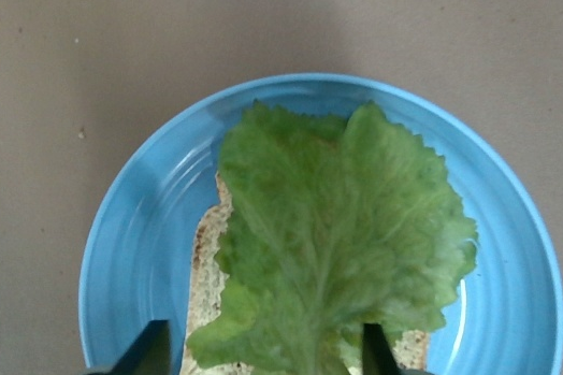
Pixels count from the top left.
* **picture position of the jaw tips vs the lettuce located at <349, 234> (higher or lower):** lower
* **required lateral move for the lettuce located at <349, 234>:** right
